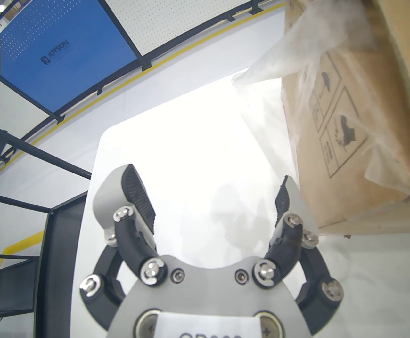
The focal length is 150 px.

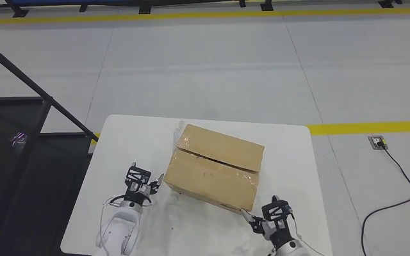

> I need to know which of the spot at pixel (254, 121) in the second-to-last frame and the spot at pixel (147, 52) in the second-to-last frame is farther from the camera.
the spot at pixel (147, 52) in the second-to-last frame
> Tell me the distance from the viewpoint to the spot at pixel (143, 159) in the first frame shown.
0.3 m
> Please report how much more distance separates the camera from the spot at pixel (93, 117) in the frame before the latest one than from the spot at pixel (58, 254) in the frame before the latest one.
1.2 m
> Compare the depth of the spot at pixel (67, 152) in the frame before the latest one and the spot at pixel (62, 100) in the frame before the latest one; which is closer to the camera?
the spot at pixel (67, 152) in the frame before the latest one
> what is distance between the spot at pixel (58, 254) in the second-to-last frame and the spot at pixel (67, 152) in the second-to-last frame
1.5 m
